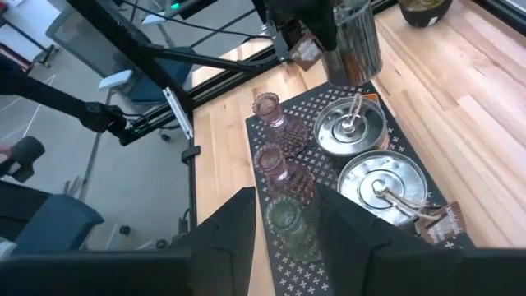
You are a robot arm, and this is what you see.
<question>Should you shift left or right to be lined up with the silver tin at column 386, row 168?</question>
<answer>right</answer>
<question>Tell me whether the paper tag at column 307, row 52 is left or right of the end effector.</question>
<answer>right</answer>
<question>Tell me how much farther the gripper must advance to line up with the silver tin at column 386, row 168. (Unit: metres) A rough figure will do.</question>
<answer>0.13</answer>
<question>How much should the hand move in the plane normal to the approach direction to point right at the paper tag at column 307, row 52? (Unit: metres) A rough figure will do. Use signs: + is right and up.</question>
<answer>(0.05, 0.05)</answer>
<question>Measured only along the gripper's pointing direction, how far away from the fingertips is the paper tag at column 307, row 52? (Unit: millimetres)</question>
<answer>256</answer>
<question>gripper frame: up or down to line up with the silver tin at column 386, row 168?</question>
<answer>down</answer>
